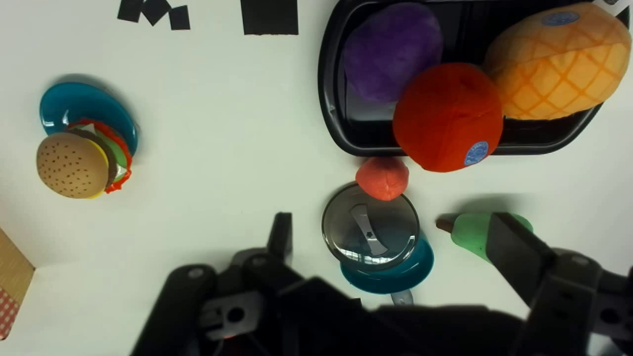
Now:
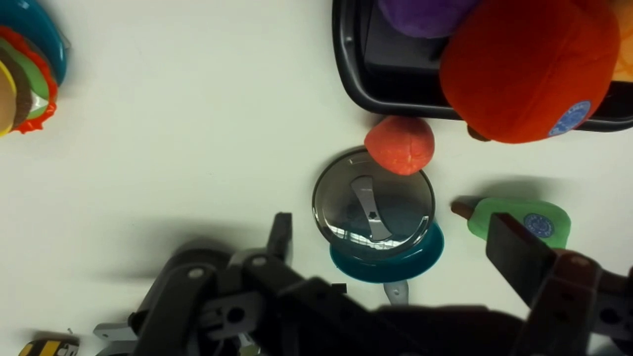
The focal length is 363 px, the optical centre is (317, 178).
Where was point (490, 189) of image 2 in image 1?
[465, 206]
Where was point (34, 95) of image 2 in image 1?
[118, 166]
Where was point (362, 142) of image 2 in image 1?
[354, 179]
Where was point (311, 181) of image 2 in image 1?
[320, 212]
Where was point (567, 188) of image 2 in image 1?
[529, 201]
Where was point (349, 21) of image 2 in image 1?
[331, 95]
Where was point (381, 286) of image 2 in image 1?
[388, 296]
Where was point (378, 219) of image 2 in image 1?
[374, 238]
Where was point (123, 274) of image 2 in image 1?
hidden
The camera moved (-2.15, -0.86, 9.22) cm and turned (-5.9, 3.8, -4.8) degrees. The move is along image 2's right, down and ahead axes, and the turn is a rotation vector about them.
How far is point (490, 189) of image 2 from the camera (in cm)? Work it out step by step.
Same point in image 1: (465, 206)
Lens distortion: small
With the camera's turn undone = (465, 206) rotated by (5.9, -3.8, 4.8) degrees = (436, 179)
Parallax in x = 436 - 490 = -54 px
Pixels from centre = 436 - 317 = 119 px
Depth = (focal length * move right - pixels from centre * move ahead) / parallax = (363 * (-2.15) - 119 * 9.22) / (-54) = (-780.45 - 1097.18) / (-54) = -1877.63 / (-54) = 34.8 cm
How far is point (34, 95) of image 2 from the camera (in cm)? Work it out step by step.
Same point in image 1: (118, 166)
Lens distortion: small
With the camera's turn undone = (118, 166) rotated by (5.9, -3.8, 4.8) degrees = (86, 108)
Parallax in x = 86 - 34 = 52 px
Pixels from centre = 86 - 317 = -231 px
Depth = (focal length * move right - pixels from centre * move ahead) / parallax = (363 * (-2.15) - (-231) * 9.22) / 52 = (-780.45 - (-2129.82)) / 52 = 1349.37 / 52 = 25.9 cm
